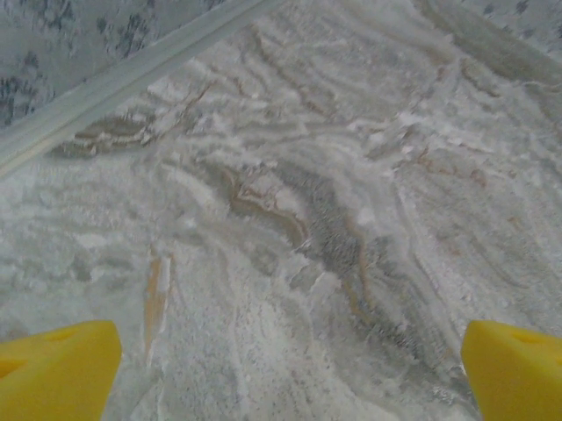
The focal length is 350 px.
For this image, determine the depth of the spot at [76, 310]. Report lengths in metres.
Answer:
The depth is 0.174m.
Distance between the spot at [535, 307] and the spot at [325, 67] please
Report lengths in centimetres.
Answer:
It's about 23.8cm.
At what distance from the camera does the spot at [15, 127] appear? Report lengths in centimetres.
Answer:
Estimated at 21.4cm.
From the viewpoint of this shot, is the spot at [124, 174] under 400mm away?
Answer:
Yes.
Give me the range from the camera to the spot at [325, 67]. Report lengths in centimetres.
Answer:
Close to 29.4cm.
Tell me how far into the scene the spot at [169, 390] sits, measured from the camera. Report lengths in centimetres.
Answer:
It's 16.5cm away.
